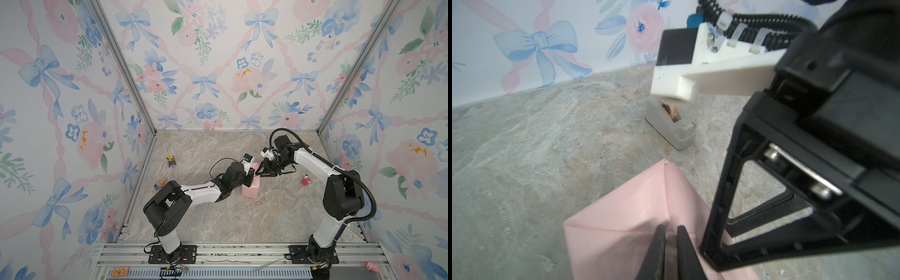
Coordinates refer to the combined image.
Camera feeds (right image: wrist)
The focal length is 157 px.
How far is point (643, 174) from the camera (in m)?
0.108
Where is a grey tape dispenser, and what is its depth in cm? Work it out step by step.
Pixel: (670, 124)
Endpoints: (648, 99), (693, 142)
Size in pixels = √((693 − 648)² + (142 − 99)²) = 62 px
Physical size ≈ 12.0 cm
Depth = focal length × physical size / size in pixels = 157 × 12.0 / 62 = 30.4 cm
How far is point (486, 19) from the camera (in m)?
0.271
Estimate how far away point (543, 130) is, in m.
0.285
